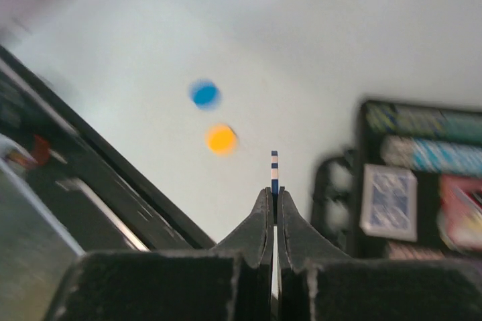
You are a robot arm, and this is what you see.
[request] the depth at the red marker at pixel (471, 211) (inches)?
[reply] approx. 14.8in
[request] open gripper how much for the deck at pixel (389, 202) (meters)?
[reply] approx. 0.073m
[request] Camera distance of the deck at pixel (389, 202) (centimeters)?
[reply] approx. 39.5cm
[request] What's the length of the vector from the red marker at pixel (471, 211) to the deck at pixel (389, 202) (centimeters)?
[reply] approx. 10.3cm
